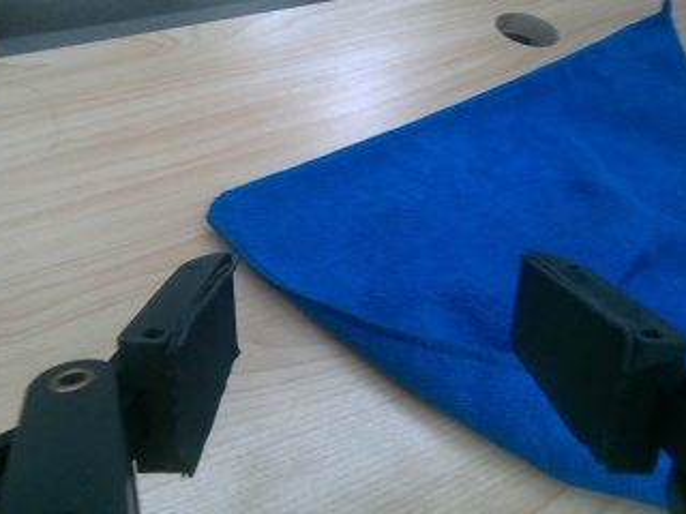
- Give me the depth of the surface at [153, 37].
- approx. 302 millimeters
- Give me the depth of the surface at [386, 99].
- approx. 289 millimeters
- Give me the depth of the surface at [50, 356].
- approx. 173 millimeters
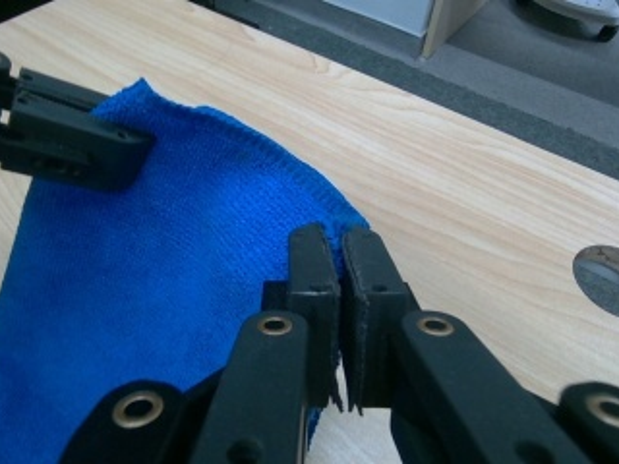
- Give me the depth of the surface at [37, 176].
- approx. 108 millimeters
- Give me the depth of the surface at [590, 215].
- approx. 277 millimeters
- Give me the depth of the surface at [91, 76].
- approx. 349 millimeters
